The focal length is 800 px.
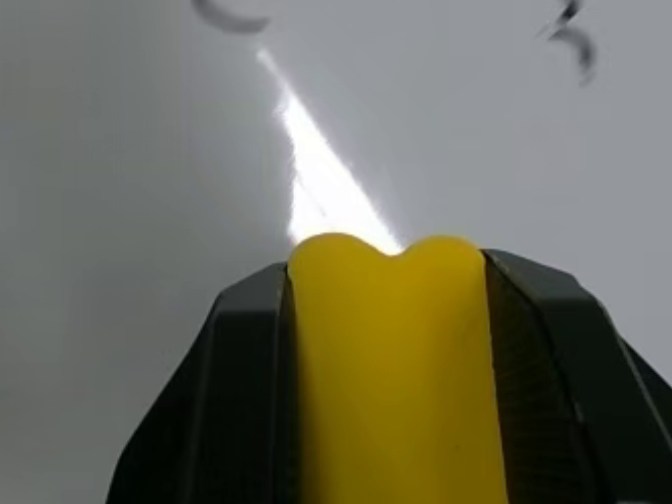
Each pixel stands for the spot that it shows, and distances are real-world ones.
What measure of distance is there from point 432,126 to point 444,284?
48 mm

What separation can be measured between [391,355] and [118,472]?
0.115 ft

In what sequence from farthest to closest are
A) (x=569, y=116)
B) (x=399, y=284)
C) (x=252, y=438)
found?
(x=569, y=116), (x=399, y=284), (x=252, y=438)

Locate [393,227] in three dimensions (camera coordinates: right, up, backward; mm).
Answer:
(9, 4, -129)

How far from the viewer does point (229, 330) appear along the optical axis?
0.081 m

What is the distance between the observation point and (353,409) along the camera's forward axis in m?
0.088

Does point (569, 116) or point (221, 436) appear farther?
point (569, 116)

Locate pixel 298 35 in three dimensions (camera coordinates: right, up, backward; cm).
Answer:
(-0.7, 3.9, -14.3)

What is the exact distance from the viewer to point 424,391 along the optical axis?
3.52 inches

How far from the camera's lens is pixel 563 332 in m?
0.077

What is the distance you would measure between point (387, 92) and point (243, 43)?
0.092 ft

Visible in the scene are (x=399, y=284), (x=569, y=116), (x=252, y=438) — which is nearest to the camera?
(x=252, y=438)

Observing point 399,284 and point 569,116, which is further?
point 569,116

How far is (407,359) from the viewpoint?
0.091 meters

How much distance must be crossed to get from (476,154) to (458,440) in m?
0.060

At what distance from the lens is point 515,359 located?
8.4cm

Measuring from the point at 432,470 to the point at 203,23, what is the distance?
0.095m

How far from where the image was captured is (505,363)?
0.286ft

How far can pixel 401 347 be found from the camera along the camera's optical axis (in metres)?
0.091

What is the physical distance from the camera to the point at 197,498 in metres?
0.063

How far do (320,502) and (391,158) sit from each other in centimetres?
6.6

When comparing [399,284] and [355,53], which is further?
[355,53]

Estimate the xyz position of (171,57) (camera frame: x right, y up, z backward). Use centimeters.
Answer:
(-3.0, 3.5, -14.3)
